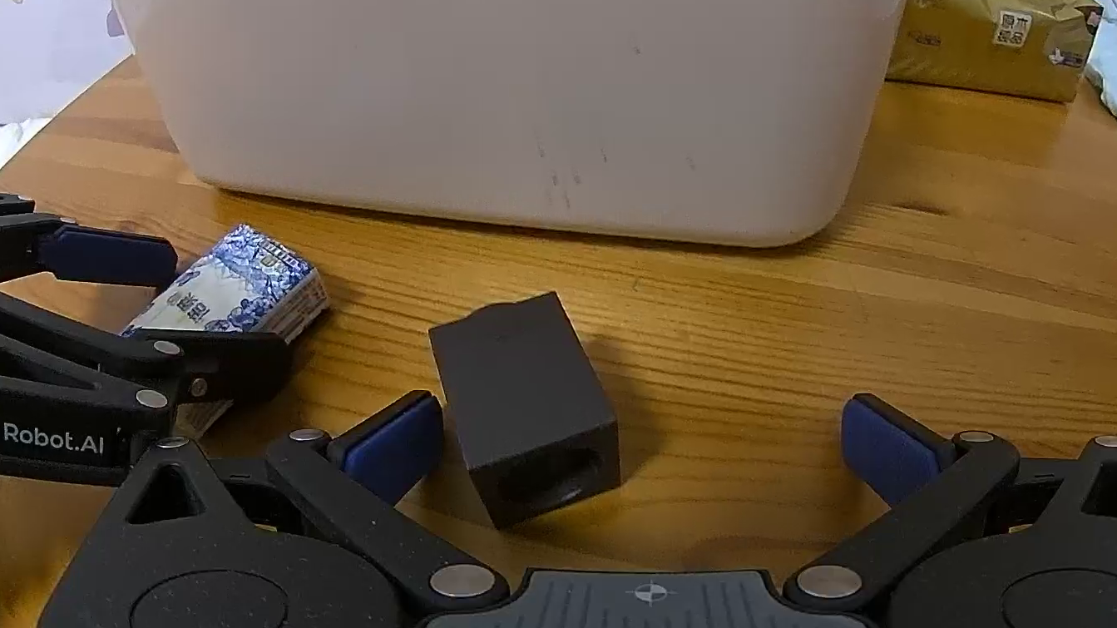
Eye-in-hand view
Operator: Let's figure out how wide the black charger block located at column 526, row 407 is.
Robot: approximately 3.2 cm
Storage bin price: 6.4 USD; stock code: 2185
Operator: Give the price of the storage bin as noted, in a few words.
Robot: 6.4 USD
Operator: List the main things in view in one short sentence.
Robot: There is a dark block, a blue-and-white pack, a pale plastic bin, a yellowish package and robot grippers.
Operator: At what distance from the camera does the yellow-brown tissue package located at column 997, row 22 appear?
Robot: approximately 26.5 cm
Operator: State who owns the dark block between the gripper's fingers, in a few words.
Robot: Can't tell from the photo.
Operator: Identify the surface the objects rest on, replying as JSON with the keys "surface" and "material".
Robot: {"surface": "table", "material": "wood"}
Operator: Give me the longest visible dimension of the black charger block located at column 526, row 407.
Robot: approximately 5.1 cm
